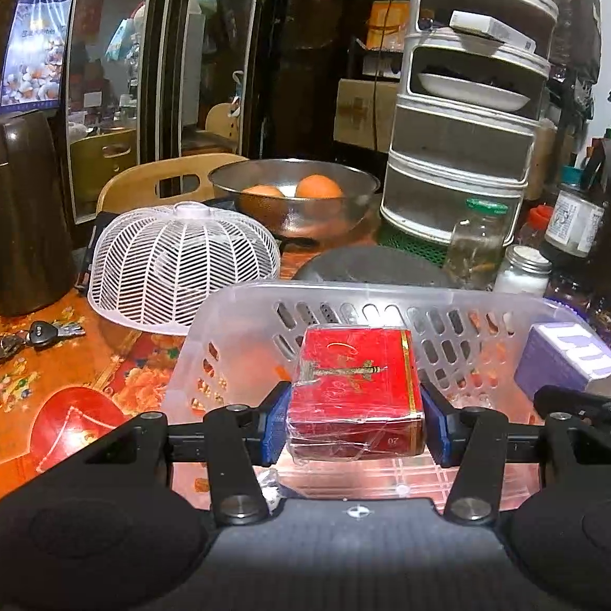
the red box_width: 46mm.
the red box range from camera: 139mm.
